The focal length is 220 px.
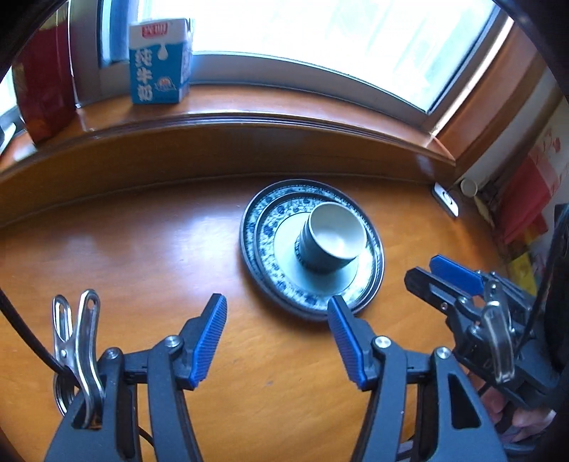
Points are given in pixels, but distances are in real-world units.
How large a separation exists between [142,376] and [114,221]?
0.637ft

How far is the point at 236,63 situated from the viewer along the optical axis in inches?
7.71

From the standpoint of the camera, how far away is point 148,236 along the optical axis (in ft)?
0.642

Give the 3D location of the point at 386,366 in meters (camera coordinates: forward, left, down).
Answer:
(0.060, -0.037, 0.043)

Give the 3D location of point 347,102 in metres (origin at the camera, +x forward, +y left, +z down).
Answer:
(0.292, -0.112, -0.228)

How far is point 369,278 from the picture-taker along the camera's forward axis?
226 mm

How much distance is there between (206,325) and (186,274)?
0.118m

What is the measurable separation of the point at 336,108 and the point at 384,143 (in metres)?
0.088

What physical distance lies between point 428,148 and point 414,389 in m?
0.419

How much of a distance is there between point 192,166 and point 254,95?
0.366 ft

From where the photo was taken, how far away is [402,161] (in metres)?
0.327

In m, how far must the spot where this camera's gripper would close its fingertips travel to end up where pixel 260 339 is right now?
0.077

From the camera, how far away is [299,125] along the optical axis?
218 mm

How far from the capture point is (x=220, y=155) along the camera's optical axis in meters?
0.219

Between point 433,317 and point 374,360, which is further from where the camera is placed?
point 433,317

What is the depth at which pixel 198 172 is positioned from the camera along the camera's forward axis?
0.230 m

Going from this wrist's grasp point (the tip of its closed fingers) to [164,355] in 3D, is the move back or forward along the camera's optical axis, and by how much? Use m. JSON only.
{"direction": "back", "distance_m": 0.066}

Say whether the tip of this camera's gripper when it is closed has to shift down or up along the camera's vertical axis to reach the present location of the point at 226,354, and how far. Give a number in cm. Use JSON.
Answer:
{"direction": "down", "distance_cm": 6.3}

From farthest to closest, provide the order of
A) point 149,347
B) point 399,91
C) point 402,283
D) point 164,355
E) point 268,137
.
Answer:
point 399,91, point 402,283, point 268,137, point 149,347, point 164,355

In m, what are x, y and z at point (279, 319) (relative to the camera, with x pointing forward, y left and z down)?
(0.198, 0.000, 0.073)

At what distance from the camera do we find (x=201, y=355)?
74 millimetres

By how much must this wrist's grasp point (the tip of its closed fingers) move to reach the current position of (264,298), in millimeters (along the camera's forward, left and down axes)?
(73, 13, 18)

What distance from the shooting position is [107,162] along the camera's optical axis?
163mm

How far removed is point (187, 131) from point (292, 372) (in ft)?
0.809

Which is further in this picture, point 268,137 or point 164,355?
point 268,137

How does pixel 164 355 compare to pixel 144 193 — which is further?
pixel 144 193

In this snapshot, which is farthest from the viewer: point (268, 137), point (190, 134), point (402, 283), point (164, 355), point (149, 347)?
point (402, 283)
